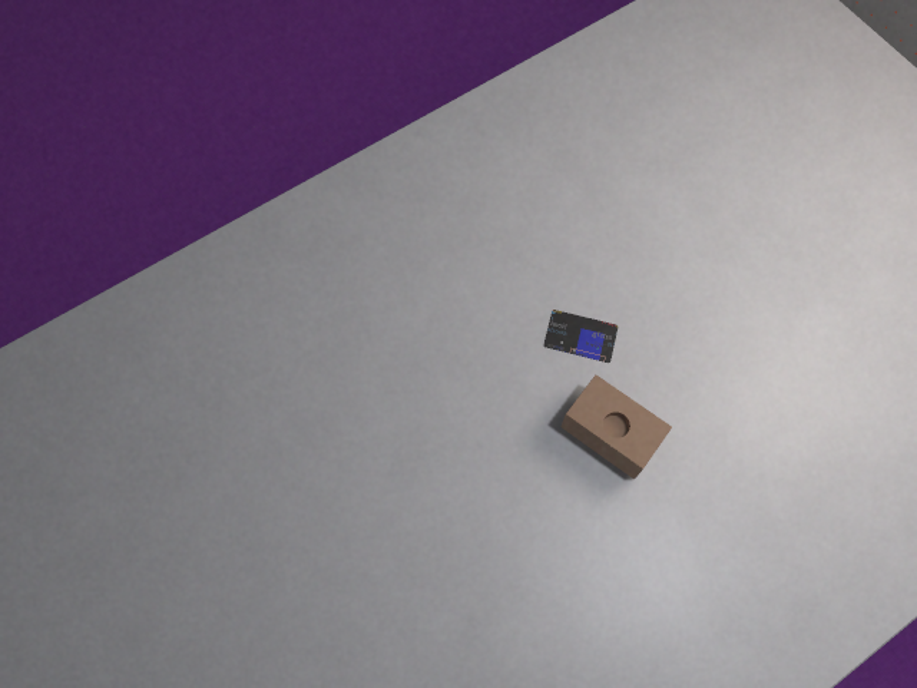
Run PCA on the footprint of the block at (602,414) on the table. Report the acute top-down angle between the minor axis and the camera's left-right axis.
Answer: Around 51°.
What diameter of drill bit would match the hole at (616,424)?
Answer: Around 3.1 centimeters.
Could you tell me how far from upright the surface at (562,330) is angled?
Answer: Around 90°.
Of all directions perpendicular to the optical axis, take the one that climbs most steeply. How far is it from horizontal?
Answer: Around 23°.
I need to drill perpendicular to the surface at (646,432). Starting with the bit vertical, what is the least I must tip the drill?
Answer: Around 0°.
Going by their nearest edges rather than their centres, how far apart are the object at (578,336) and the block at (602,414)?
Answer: Around 3.9 centimeters.
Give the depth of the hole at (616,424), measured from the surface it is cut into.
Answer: Around 1.3 centimeters.
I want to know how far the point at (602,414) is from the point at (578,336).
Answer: Around 13.1 centimeters.
